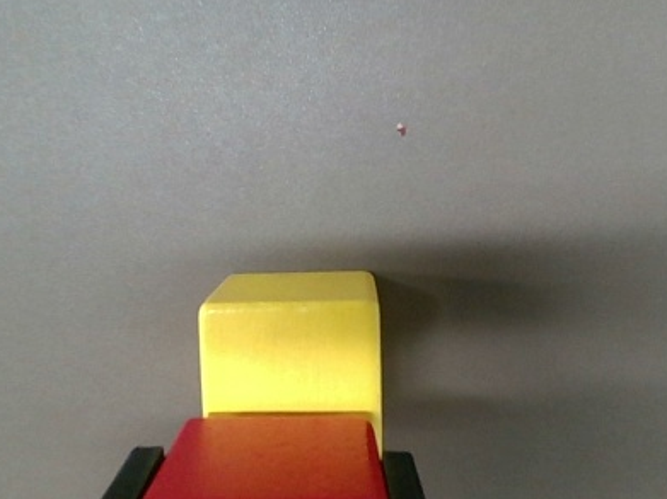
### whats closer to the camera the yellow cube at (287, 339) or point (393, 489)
point (393, 489)

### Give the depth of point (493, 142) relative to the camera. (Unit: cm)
21.7 cm

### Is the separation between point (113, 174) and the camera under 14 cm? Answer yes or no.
no

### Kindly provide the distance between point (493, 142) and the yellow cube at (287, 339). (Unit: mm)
97 mm

